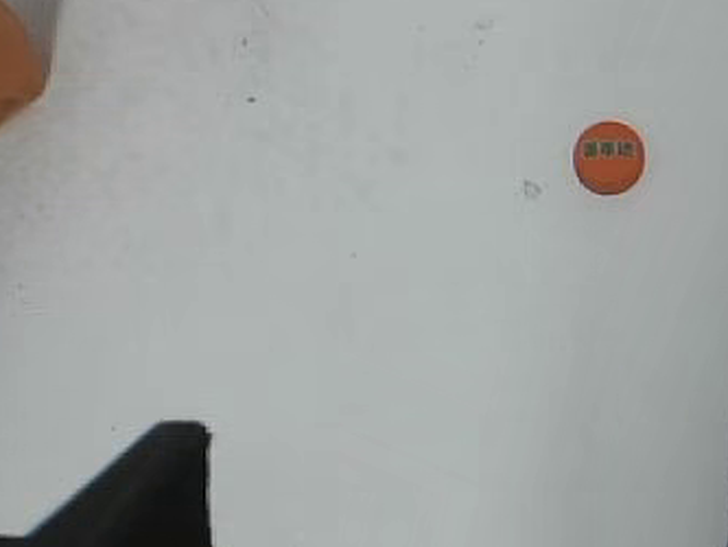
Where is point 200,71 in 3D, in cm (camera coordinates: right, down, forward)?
(-7.4, -9.3, 50.6)

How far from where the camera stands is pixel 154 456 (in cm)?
10.9

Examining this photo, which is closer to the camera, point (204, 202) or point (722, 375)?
point (722, 375)

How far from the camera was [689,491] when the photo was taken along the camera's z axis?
0.403 meters

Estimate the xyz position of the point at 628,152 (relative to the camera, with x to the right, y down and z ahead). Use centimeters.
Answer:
(11.0, -5.1, 43.8)

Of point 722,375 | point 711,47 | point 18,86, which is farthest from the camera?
point 18,86

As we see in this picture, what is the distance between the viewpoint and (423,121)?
0.475 meters

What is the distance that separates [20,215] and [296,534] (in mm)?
193

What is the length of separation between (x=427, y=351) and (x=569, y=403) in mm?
62

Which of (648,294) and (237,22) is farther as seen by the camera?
(237,22)

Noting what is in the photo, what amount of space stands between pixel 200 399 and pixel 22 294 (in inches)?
3.76

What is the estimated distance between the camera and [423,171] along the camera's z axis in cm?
46.8

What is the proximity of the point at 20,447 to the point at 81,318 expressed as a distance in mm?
58

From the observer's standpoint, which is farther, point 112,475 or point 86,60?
point 86,60

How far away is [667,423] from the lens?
16.24 inches

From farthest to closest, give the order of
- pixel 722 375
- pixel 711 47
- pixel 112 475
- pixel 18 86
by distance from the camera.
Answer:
1. pixel 18 86
2. pixel 711 47
3. pixel 722 375
4. pixel 112 475

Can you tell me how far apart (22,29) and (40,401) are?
17.3cm

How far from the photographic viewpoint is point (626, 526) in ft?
1.325

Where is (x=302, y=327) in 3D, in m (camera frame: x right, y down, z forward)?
(-0.025, 0.023, 0.457)

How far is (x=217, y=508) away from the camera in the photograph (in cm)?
43.9

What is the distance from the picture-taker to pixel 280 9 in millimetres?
508

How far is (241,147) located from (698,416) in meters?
0.231

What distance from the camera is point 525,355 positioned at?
43.3cm
